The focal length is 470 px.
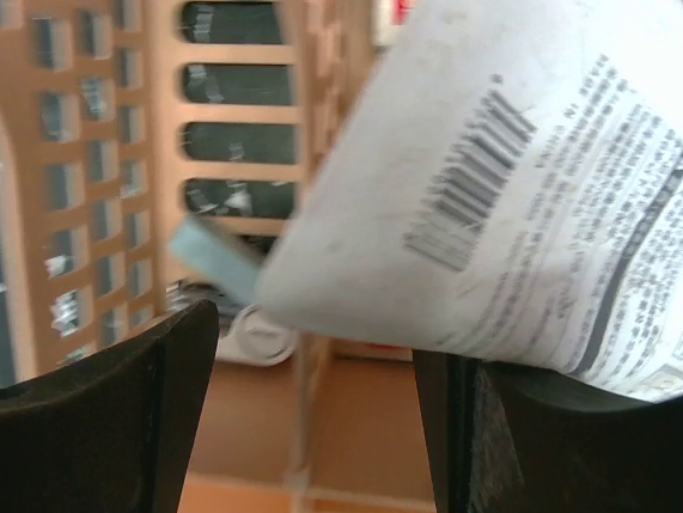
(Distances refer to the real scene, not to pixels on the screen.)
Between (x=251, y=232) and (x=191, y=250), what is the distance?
28 mm

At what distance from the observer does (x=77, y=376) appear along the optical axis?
8.2 cm

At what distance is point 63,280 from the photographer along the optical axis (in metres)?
0.146

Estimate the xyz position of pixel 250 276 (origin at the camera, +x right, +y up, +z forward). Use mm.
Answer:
(-37, -8, 194)

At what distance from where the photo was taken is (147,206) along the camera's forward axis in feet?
0.648

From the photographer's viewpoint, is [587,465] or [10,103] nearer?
[587,465]

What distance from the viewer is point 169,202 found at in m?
0.206

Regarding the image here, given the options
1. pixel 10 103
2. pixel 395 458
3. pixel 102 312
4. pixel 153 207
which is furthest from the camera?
pixel 153 207

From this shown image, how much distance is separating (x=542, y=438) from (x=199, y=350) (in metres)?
0.092

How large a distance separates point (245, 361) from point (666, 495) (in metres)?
0.170

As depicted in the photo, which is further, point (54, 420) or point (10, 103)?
point (10, 103)

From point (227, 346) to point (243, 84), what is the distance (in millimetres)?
110

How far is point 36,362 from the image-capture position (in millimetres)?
135

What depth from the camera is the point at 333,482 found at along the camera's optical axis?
135 mm

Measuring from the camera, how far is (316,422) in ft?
0.511

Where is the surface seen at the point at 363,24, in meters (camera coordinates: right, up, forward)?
(0.008, 0.090, 0.182)

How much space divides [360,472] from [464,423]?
5.9 centimetres

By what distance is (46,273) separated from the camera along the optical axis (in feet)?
0.454

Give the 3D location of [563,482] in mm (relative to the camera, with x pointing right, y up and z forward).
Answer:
(28, -29, 59)

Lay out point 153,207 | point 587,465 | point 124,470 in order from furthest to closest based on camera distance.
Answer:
point 153,207 → point 124,470 → point 587,465

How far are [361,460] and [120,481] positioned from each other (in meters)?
0.084

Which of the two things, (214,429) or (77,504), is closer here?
(77,504)

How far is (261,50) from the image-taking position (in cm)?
19.2
